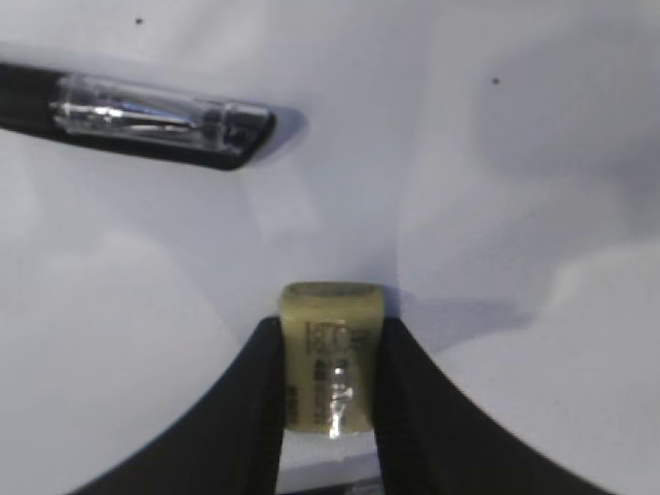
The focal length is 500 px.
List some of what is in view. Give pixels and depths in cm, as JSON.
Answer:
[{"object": "yellowish eraser", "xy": [332, 361], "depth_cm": 10.7}]

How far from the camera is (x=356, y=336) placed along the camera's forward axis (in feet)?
0.35

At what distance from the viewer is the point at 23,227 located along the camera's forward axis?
0.354ft

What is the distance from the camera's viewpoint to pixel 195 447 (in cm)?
7.0

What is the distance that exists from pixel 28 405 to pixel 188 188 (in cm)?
7.4

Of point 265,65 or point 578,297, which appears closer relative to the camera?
point 265,65

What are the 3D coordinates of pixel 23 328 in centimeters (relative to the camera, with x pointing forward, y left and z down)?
(11.8, 7.1, 2.3)

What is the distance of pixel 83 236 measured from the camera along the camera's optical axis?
0.11 m

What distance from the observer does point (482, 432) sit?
73 mm

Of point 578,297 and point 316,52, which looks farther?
point 578,297

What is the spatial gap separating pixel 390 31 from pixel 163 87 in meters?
0.04

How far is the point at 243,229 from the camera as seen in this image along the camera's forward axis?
10.8cm

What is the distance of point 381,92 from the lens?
0.316 feet

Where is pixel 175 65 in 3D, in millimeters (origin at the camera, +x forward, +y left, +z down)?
(94, 29, -30)

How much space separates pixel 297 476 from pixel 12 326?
3.17 inches

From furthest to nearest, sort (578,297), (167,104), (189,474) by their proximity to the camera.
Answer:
1. (578,297)
2. (167,104)
3. (189,474)

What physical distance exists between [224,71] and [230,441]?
0.06m

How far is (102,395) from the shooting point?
126 millimetres
